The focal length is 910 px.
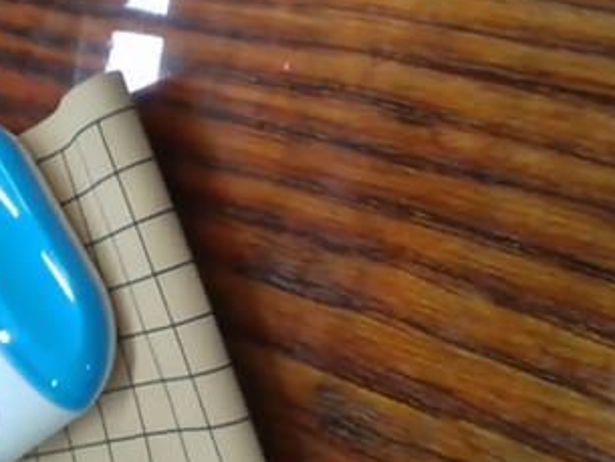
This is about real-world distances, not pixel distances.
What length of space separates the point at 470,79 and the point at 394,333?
99 millimetres

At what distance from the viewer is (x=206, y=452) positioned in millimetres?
378

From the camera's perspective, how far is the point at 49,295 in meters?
0.393

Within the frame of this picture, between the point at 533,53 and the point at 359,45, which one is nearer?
the point at 533,53

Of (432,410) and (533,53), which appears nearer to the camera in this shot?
(533,53)

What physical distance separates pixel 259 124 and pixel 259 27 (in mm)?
39

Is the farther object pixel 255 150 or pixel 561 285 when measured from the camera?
pixel 255 150

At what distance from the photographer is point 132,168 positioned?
1.206 ft

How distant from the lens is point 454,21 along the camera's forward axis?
339mm

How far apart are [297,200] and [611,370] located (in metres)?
0.131

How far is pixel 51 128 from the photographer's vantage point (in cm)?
40.9

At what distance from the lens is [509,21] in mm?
332

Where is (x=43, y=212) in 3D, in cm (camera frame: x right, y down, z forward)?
(-11.8, -0.8, 39.8)

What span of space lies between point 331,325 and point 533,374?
0.258 ft

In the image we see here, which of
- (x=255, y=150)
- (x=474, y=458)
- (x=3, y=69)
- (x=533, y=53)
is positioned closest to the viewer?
(x=533, y=53)

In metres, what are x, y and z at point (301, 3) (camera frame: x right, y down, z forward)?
(-0.003, -0.089, 0.363)

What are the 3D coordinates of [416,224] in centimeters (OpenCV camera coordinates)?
(4.1, -0.2, 35.2)

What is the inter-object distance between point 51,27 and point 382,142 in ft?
0.555

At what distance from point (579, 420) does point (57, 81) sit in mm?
265

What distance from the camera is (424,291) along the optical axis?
352 millimetres

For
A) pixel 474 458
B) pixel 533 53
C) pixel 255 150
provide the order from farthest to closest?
pixel 255 150, pixel 474 458, pixel 533 53

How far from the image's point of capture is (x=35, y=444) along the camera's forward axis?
0.421m

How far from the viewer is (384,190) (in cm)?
35.5
